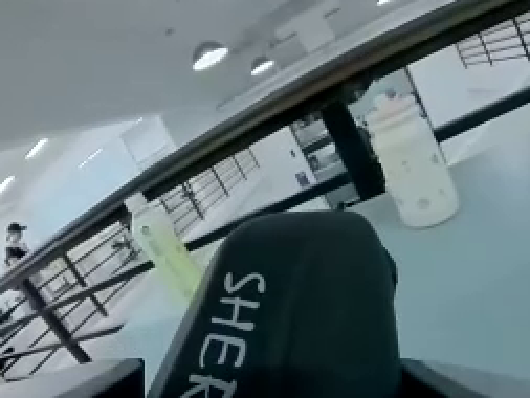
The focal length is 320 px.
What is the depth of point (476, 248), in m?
0.307
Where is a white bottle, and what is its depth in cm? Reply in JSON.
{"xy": [405, 164], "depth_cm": 37.3}
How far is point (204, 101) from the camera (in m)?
7.255
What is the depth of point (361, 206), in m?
0.586
